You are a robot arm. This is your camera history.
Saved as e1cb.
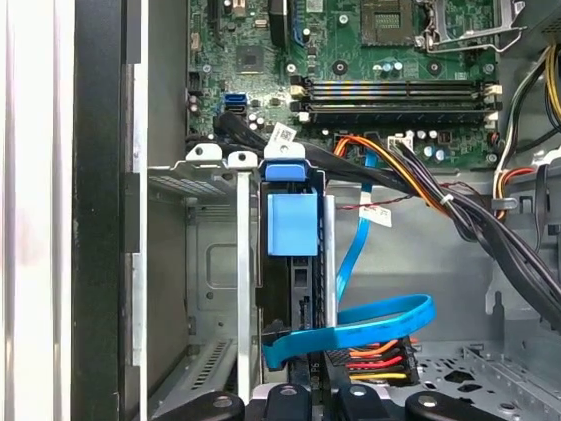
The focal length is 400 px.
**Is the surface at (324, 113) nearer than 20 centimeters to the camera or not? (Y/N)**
N

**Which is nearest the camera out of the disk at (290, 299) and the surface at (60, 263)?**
the disk at (290, 299)

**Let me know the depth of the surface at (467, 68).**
31.1 centimeters

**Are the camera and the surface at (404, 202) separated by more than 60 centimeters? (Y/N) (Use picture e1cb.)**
N

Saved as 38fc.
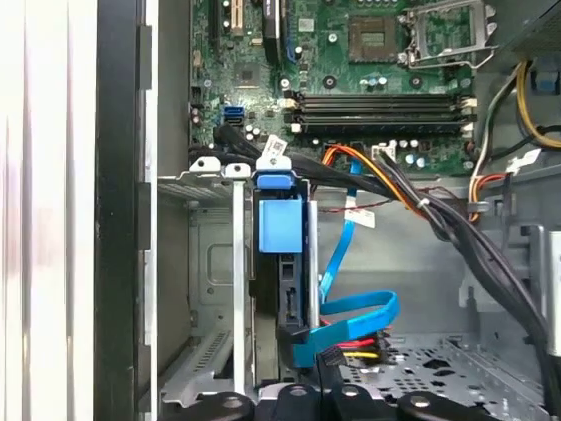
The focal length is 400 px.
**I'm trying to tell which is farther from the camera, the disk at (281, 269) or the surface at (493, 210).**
the surface at (493, 210)

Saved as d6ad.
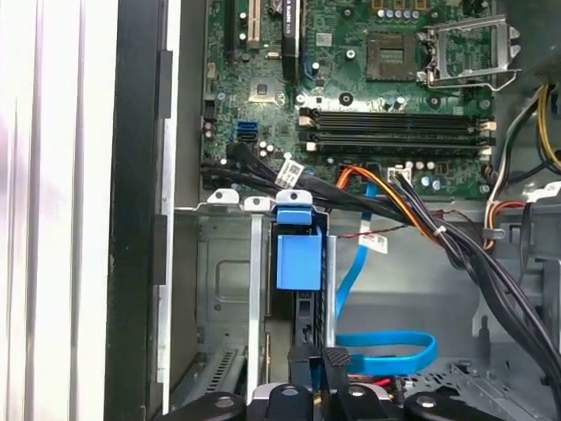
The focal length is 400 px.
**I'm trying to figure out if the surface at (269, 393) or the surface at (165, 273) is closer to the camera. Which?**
the surface at (269, 393)

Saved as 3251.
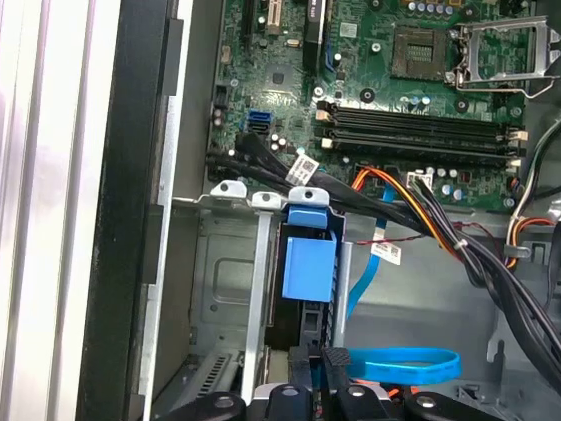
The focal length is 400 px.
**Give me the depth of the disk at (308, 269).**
16.8 centimeters

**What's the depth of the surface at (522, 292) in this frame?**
22.7 centimeters

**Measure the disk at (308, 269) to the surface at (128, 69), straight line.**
10.8 centimeters

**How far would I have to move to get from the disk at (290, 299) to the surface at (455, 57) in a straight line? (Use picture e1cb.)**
25.2 centimeters

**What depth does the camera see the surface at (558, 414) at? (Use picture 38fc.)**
18.2 centimeters

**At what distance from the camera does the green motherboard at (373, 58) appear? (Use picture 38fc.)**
34.2 centimeters

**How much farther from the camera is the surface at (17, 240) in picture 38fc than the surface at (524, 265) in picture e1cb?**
15.5 centimeters

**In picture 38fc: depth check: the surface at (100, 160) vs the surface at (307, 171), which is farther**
the surface at (307, 171)

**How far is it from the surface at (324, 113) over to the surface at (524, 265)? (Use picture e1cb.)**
16.0 centimeters

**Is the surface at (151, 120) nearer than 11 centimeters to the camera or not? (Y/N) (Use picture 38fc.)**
N

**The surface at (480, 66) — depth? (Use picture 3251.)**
30.8 centimeters

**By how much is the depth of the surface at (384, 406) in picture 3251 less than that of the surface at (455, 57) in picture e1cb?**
20.2 centimeters

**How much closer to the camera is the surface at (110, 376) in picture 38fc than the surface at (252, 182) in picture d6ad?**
10.1 centimeters

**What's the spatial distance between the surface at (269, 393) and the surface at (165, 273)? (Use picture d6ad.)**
8.6 centimeters

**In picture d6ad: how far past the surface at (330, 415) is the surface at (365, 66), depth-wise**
21.6 centimeters

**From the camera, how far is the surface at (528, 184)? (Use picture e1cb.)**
26.2 centimeters

